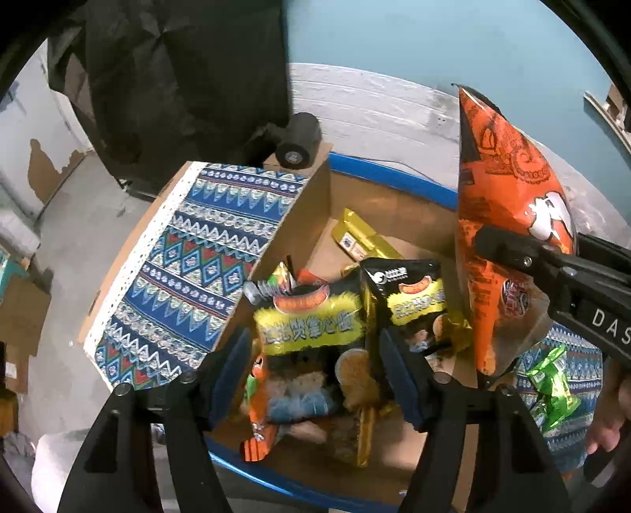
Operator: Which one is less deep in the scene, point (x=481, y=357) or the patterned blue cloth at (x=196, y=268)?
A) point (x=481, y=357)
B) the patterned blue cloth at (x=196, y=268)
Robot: A
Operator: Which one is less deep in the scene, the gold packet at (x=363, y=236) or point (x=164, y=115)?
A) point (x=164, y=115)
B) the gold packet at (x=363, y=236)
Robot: B
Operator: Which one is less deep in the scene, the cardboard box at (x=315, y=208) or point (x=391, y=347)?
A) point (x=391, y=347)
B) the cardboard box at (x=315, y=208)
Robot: A
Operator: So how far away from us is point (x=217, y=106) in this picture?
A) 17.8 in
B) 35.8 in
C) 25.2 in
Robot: A
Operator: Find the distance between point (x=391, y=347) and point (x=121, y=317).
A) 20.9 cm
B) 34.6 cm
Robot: B
